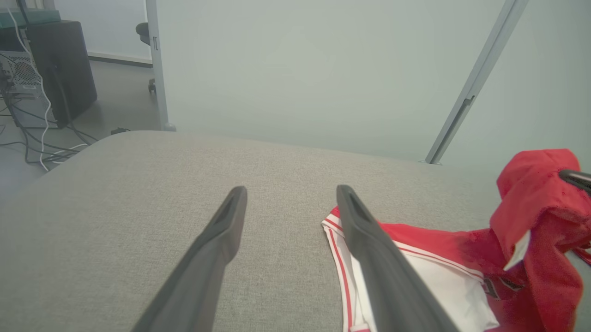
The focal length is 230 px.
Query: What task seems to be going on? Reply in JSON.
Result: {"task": "handling or folding a piece of cloth"}
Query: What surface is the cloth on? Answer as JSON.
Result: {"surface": "grey speckled tabletop"}
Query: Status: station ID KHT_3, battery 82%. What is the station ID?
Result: The station ID is KHT_3.
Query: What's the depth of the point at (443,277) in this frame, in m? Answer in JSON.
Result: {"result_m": 0.253}
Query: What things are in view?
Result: Gripper fingers, red and white cloth, table, partition panels, dark box, cables
